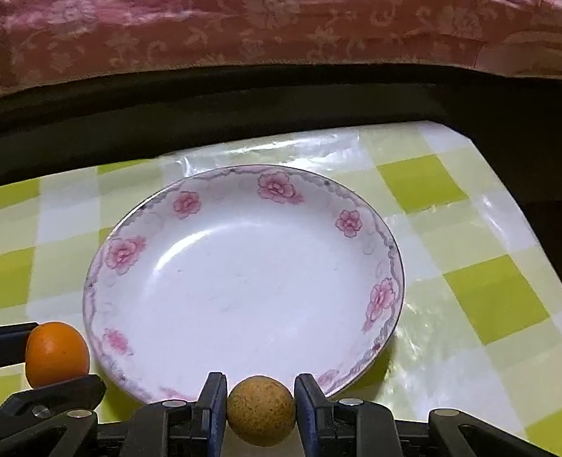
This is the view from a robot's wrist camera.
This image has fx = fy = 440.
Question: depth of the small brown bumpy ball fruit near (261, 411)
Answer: approximately 12.4 centimeters

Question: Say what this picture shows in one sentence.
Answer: A black gripper holds a small brownish round object at the near edge of a white plate with pink flowers, which sits on a green-and-white checked surface.

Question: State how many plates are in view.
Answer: One plate.

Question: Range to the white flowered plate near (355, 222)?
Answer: approximately 27.4 centimeters

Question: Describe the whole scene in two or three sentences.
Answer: A white plate with a pink floral rim lies on a shiny green-and-white checked cover. At the bottom, black gripper parts surround a small brownish ball, and an orange round object is at the left edge. Behind the checked cover are a dark band and a reddish patterned fabric.

